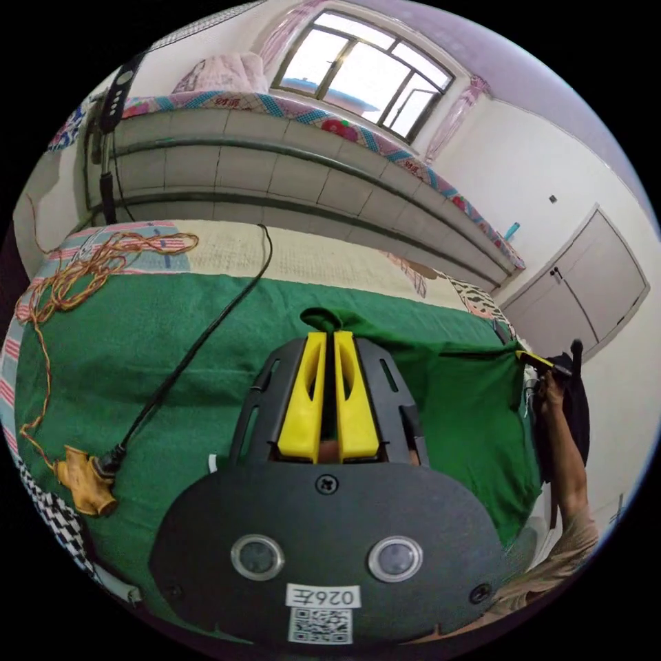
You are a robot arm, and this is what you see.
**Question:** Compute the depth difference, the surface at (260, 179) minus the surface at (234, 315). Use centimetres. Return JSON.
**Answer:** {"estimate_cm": 40.7}

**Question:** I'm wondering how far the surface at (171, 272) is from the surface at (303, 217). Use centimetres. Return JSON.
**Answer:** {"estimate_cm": 85.0}

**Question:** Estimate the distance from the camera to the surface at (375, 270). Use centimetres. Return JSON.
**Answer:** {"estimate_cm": 60.5}

